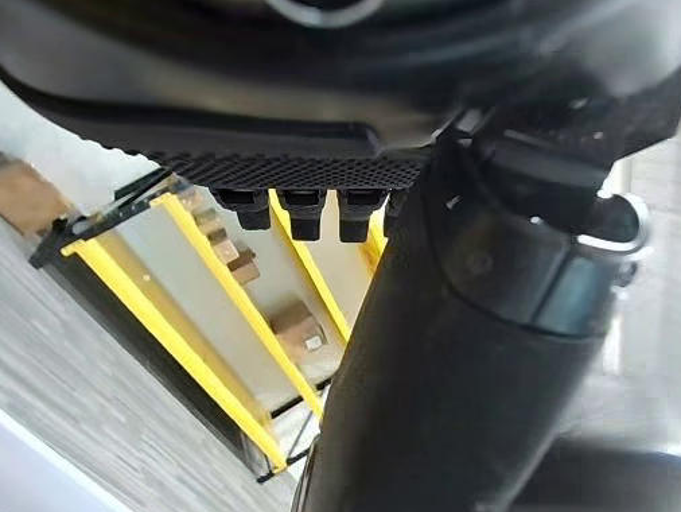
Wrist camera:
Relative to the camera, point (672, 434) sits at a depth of 10.2 cm.
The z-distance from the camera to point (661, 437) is 9.9 cm.
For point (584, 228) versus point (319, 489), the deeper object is point (319, 489).
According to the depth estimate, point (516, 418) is 7.2 cm from the camera.
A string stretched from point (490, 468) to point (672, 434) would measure 6.0 cm.
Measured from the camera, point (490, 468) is 7.7 cm away.
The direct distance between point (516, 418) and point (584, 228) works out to 3.5 cm.
